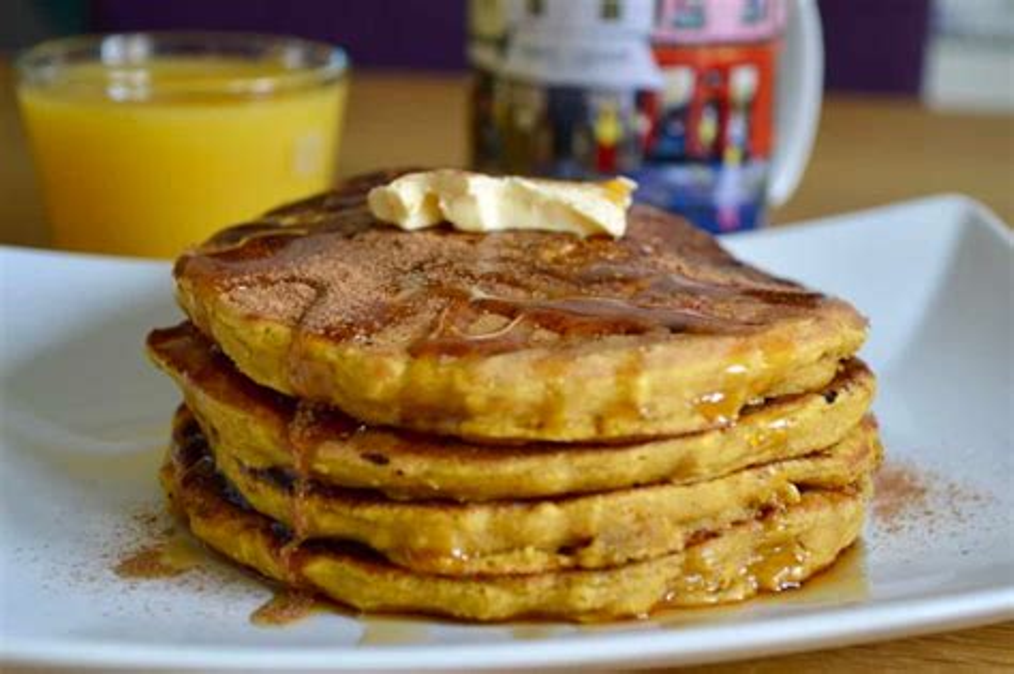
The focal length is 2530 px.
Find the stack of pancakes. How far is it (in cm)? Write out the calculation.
Location: (514, 418)
Opposite edges: (155, 360), (880, 450)
Apparent span = sqrt((880 - 155)**2 + (450 - 360)**2) = 731 px
True span ~ 11.4 cm
Depth = focal length * true span / apparent span = 2530 * 11.4 / 731 = 39.5 cm
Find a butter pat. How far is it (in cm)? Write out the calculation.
Location: (503, 202)
Opposite edges: (369, 197), (627, 206)
Apparent span = sqrt((627 - 369)**2 + (206 - 197)**2) = 258 px
True span ~ 4.6 cm
Depth = focal length * true span / apparent span = 2530 * 4.6 / 258 = 45.1 cm
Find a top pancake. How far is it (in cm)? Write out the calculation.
Location: (510, 322)
Opposite edges: (182, 296), (856, 347)
Apparent span = sqrt((856 - 182)**2 + (347 - 296)**2) = 676 px
True span ~ 10.7 cm
Depth = focal length * true span / apparent span = 2530 * 10.7 / 676 = 40.0 cm
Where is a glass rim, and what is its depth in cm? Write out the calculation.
Location: (178, 43)
Opposite edges: (16, 60), (345, 60)
Apparent span = 345 - 16 = 329 px
True span ~ 8.6 cm
Depth = focal length * true span / apparent span = 2530 * 8.6 / 329 = 66.1 cm
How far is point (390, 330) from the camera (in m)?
0.39
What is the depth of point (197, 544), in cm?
42.2
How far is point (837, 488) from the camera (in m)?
0.41
